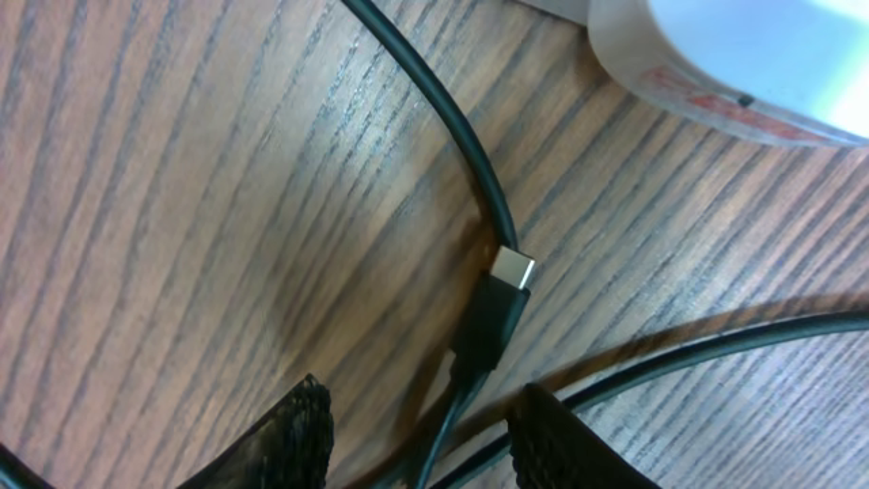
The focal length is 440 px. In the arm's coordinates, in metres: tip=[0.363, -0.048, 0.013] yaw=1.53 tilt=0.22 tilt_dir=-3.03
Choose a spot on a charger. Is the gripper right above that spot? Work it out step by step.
Charger: at (493, 310)
Spot straight below the gripper: (433, 355)
Gap right in the image ~ 0.014 m
Gap up in the image ~ 0.018 m
Image right, in the arm's axes = (cos(yaw), sin(yaw)) = (cos(1.53), sin(1.53)) = (0.041, 0.999)
Image up, in the arm's axes = (-sin(yaw), cos(yaw)) = (-0.999, 0.041)
Move = gap right * image right + gap up * image up = 0.014 * (0.041, 0.999) + 0.018 * (-0.999, 0.041) = (-0.017, 0.015) m
Target = tip + move = (0.363, -0.048) + (-0.017, 0.015) = (0.346, -0.033) m
Length of the move = sqrt((-0.017)**2 + 0.015**2) = 0.023 m
Lined up (within 0.02 m)? 0.023 >= 0.02, so no
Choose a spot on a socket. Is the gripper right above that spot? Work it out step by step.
Socket: at (733, 68)
Spot straight below the gripper: (433, 355)
Gap right in the image ~ 0.036 m
Gap up in the image ~ 0.064 m
Image right, in the arm's axes = (cos(yaw), sin(yaw)) = (cos(1.53), sin(1.53)) = (0.041, 0.999)
Image up, in the arm's axes = (-sin(yaw), cos(yaw)) = (-0.999, 0.041)
Move = gap right * image right + gap up * image up = 0.036 * (0.041, 0.999) + 0.064 * (-0.999, 0.041) = (-0.062, 0.039) m
Target = tip + move = (0.363, -0.048) + (-0.062, 0.039) = (0.301, -0.009) m
Length of the move = sqrt((-0.062)**2 + 0.039**2) = 0.073 m
Lined up (within 0.02 m)? 0.073 >= 0.02, so no
